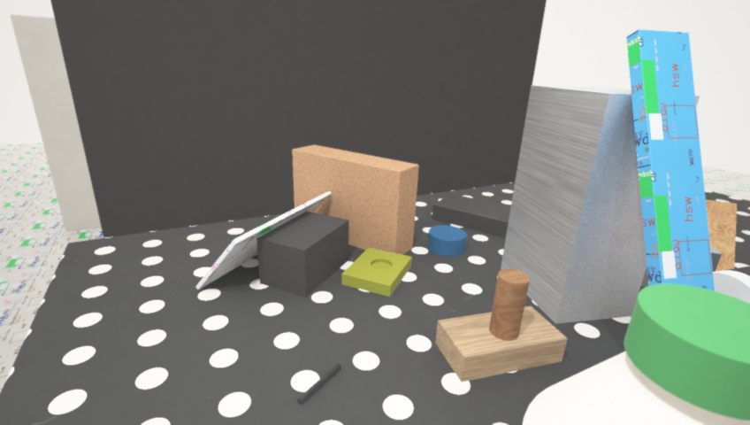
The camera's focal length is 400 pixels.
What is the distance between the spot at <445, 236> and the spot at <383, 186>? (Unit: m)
approximately 0.099 m
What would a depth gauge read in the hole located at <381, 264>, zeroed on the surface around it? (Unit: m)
approximately 0.004 m
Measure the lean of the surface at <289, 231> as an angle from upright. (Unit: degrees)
approximately 90°
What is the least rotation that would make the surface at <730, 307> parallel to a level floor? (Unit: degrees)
approximately 0°
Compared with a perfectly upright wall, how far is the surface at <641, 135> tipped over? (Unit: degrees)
approximately 0°
